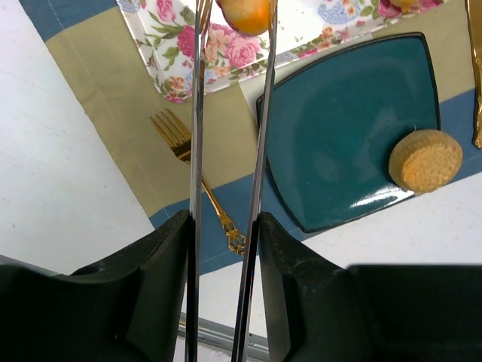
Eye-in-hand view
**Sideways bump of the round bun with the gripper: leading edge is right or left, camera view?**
Right

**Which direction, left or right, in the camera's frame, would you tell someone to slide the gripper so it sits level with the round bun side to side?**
Right

